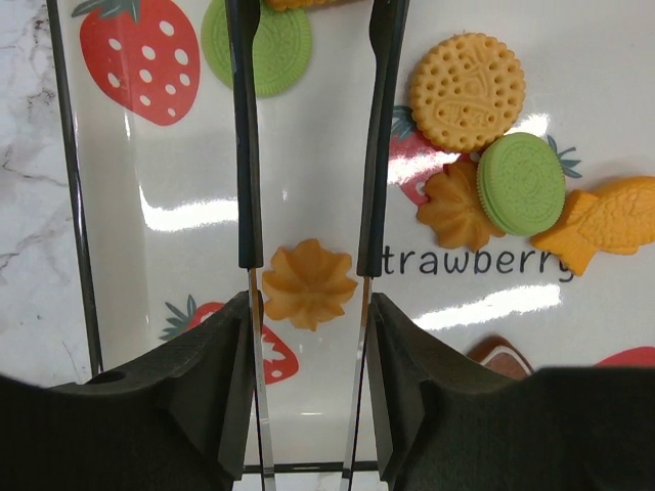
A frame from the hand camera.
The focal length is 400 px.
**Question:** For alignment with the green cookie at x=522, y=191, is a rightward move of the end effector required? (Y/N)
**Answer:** Y

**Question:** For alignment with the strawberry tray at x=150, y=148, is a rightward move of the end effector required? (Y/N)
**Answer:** N

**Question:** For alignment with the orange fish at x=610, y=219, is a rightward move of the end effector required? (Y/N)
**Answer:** Y

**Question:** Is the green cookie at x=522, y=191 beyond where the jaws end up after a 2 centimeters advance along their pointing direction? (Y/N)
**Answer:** Y

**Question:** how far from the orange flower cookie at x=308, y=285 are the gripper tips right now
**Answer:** 3.7 centimeters

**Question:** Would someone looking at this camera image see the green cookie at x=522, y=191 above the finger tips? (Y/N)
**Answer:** Y

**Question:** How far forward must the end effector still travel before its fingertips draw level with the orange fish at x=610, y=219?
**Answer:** 4.0 centimeters

